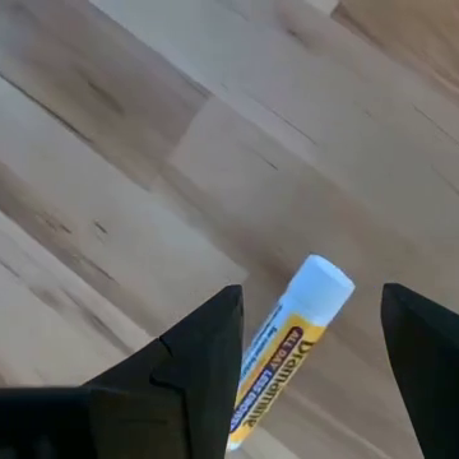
> Along the approach direction, how far is the white cap near (320, 286) past the fingertips? No need to be exact.
1 inch
